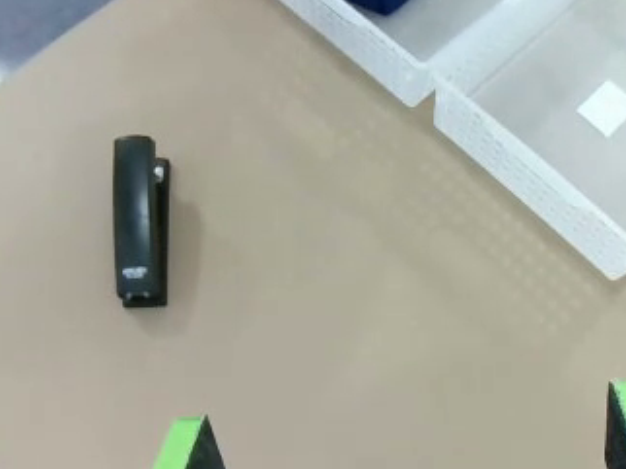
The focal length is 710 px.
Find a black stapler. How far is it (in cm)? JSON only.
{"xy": [139, 220], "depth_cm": 47.1}
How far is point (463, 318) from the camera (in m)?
0.506
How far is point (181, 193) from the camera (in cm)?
53.4
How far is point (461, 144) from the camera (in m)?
0.556
